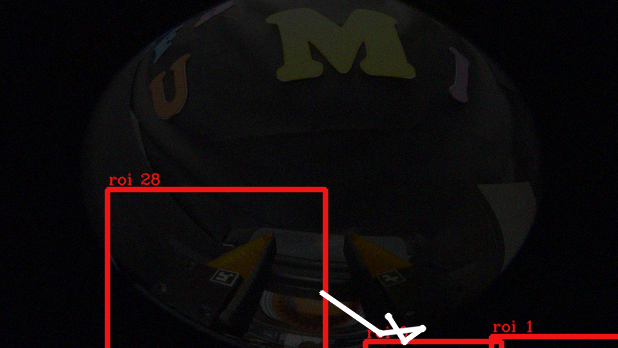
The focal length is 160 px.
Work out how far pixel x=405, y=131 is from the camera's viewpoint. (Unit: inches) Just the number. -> 15.7
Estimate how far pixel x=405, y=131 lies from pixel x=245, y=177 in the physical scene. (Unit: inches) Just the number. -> 24.0
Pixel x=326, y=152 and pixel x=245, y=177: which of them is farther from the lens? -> pixel x=245, y=177
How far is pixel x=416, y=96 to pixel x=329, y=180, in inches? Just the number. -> 17.6
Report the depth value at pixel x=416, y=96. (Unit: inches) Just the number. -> 12.3
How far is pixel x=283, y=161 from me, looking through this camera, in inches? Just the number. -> 20.5
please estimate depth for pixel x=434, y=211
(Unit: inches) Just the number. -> 25.6
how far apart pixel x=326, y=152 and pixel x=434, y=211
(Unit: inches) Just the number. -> 28.9
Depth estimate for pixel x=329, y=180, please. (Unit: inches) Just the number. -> 22.2
